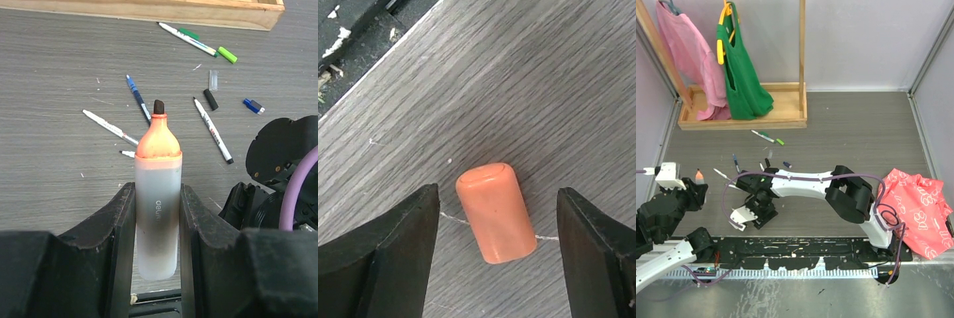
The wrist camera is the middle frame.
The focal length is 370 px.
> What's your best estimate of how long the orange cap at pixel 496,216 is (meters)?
close to 0.041 m
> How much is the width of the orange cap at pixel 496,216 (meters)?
Approximately 0.024 m.
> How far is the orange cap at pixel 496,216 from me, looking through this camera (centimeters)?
Its depth is about 14.3 cm.
